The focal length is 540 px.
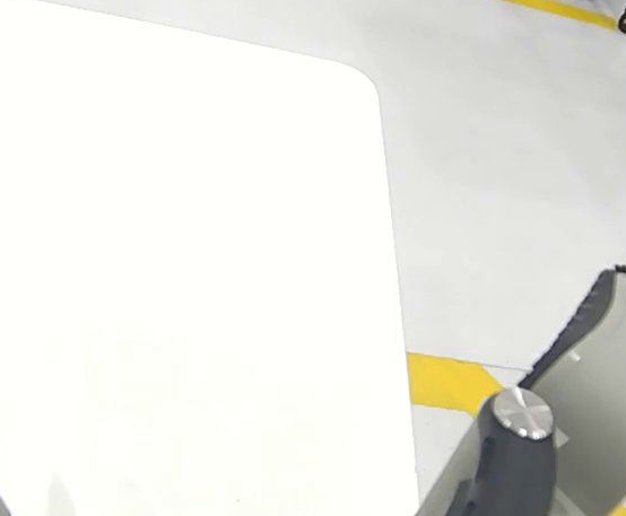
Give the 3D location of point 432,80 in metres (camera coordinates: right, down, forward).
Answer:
(0.308, -0.476, 1.485)

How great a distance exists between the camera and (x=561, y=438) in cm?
8.5

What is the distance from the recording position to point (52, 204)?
0.946 ft

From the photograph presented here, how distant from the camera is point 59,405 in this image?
238mm

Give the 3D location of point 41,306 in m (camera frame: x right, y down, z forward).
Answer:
(-0.138, 0.025, 0.258)

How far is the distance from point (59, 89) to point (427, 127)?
3.774ft

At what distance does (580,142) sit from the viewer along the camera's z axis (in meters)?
1.514

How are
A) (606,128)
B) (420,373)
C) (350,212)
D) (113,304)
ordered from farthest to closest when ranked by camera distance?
1. (606,128)
2. (420,373)
3. (350,212)
4. (113,304)

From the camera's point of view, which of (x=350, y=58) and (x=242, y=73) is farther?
(x=350, y=58)

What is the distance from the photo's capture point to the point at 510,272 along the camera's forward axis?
1.193 metres

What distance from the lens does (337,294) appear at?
0.314 metres

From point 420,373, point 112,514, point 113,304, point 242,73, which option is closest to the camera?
point 112,514

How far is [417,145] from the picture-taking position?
4.347 ft

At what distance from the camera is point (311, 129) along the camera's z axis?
0.377 m

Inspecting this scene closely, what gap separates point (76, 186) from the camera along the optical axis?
0.980 ft

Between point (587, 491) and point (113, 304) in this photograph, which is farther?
point (113, 304)

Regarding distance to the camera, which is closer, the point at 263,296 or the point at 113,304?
the point at 113,304

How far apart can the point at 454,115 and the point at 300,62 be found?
110.5cm

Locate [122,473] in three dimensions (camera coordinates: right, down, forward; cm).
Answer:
(-8.6, 9.6, 23.2)

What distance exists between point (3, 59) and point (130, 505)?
289 millimetres

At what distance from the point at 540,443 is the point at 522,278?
118.2 centimetres

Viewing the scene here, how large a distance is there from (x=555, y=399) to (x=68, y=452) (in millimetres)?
215

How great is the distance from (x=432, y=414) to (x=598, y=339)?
0.934 meters
